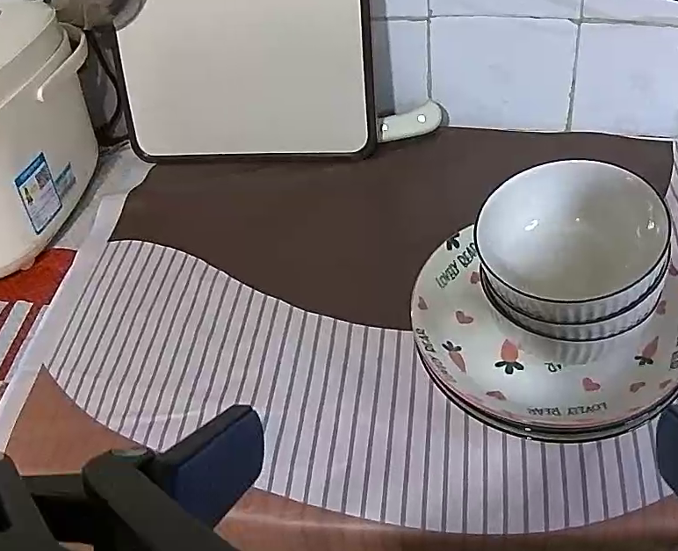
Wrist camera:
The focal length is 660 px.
1. From where this photo was taken, how far away is the cloth seen at (288, 368)? [cm] A rough figure will do. Write numbers in words.
forty-nine centimetres
2. Estimate how far from the lens pixel (92, 128) is. [cm] A rough figure will do. Write numbers in words.
sixty-nine centimetres
3. What is the direct line distance between the cloth seen at (288, 368) and pixel (436, 416)? [cm] A rough figure will do. Write numbers in words.
twelve centimetres
